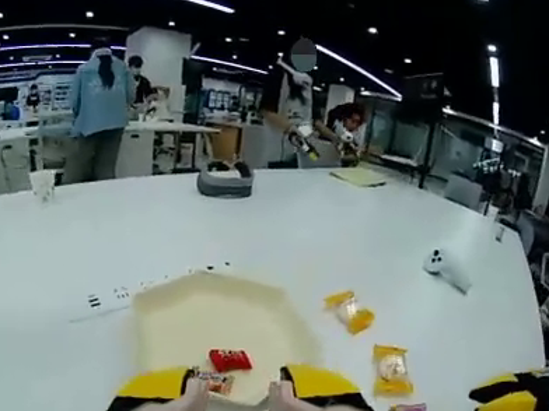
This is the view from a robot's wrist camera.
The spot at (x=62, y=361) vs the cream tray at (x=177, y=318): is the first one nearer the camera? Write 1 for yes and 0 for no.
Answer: 1
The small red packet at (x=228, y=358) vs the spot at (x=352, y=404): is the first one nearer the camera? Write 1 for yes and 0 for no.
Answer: 0
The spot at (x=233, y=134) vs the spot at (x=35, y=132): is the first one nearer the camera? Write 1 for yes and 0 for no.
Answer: 0
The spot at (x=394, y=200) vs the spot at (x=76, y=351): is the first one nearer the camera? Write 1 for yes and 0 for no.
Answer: 0
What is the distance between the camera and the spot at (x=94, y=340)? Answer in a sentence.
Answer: Measured from the camera, the spot at (x=94, y=340) is 10.3 in away.
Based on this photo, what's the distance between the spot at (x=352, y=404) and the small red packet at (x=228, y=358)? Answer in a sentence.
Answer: The segment joining the spot at (x=352, y=404) and the small red packet at (x=228, y=358) has a length of 9.3 in.
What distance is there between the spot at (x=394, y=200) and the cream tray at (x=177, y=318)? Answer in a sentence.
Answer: The segment joining the spot at (x=394, y=200) and the cream tray at (x=177, y=318) has a length of 43.7 in.
